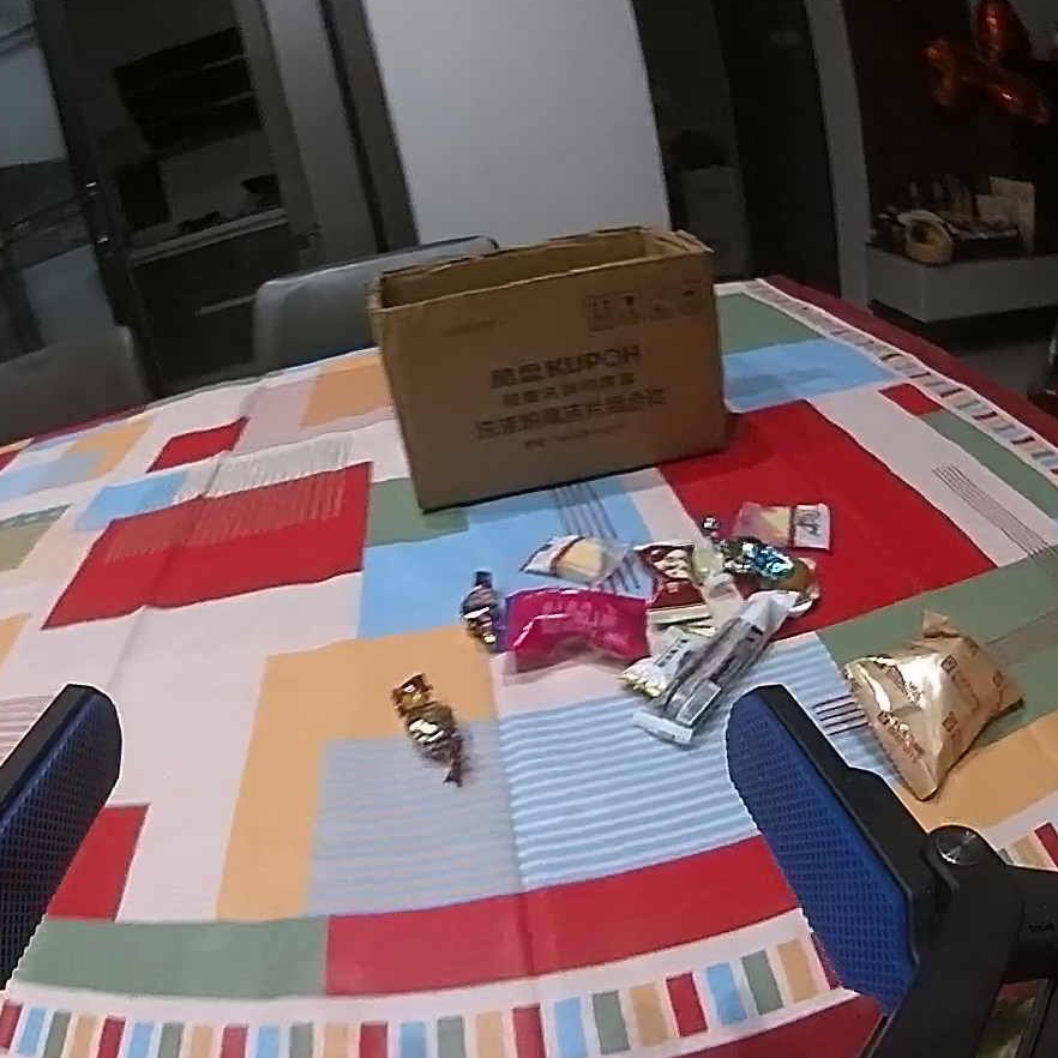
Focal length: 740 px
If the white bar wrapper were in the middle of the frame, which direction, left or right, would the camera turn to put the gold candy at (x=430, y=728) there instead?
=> left
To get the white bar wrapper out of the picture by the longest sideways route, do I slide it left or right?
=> left
